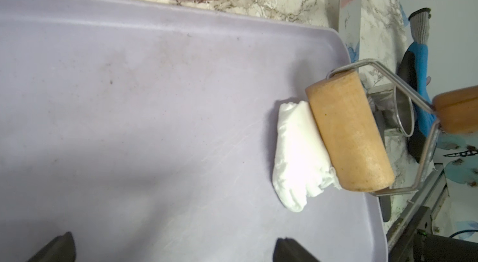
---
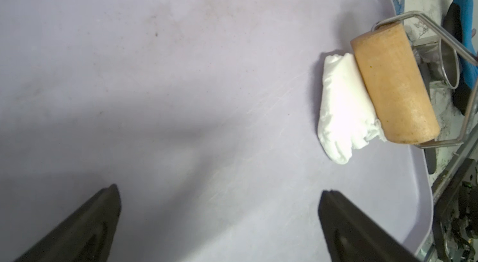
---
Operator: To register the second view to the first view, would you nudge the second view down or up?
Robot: down
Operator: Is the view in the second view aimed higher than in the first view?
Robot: no
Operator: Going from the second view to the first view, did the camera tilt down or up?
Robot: up
